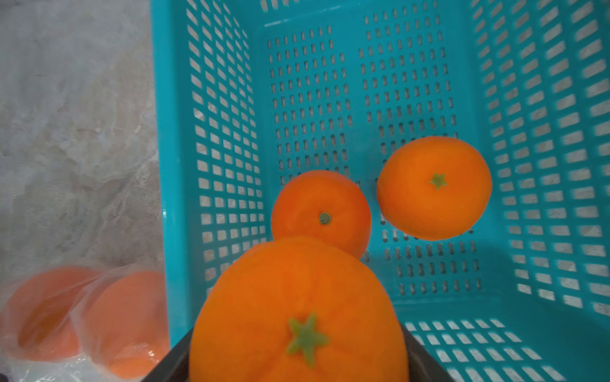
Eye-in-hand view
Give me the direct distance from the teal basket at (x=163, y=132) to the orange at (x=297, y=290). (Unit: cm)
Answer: 11.3 cm.
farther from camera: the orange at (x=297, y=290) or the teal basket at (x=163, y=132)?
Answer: The teal basket.
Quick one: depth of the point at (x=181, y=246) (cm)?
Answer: 11.6 cm.
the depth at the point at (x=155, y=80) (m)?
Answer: 0.126 m.
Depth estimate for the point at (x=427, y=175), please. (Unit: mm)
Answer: 141 mm.
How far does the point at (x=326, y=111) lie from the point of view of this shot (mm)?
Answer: 214 mm.
